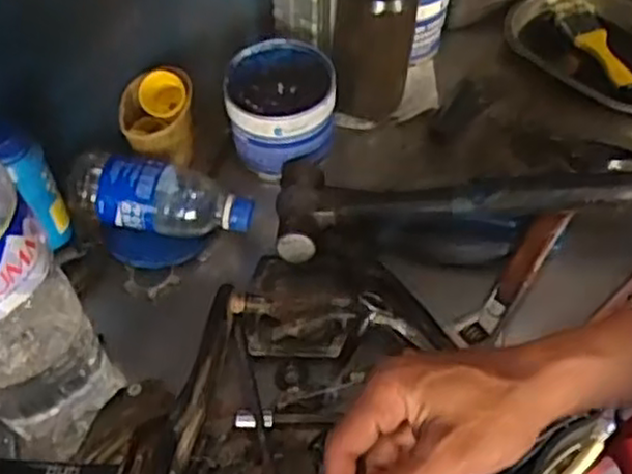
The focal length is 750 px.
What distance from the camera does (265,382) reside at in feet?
2.018

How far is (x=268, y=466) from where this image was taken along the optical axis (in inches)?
21.30

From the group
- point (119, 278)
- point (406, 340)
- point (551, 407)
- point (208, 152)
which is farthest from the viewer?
point (208, 152)

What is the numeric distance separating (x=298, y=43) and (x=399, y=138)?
0.467ft

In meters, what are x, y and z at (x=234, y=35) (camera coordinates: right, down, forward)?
(-0.080, -0.197, 0.738)

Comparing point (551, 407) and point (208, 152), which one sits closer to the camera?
point (551, 407)

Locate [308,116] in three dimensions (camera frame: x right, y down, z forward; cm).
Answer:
(-0.7, -10.6, 66.3)

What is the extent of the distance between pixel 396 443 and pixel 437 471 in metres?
0.053

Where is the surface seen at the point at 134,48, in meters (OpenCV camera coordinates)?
(-0.168, -0.174, 0.692)

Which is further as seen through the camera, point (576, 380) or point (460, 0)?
point (460, 0)

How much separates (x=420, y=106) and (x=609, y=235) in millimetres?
224

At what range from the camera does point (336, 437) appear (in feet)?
1.271

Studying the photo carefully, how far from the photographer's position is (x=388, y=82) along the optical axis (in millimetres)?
753

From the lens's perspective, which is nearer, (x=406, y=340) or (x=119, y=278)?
(x=406, y=340)

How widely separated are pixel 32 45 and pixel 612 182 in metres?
0.489

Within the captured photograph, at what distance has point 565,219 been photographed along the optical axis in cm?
63.8

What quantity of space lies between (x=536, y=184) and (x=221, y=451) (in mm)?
338

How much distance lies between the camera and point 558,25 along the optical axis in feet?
2.758

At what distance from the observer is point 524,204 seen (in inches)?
25.23

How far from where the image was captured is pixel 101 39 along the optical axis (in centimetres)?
66.8

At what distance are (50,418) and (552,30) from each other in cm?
64.7

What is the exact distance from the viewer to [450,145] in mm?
741

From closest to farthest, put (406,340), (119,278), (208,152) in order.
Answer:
(406,340) → (119,278) → (208,152)
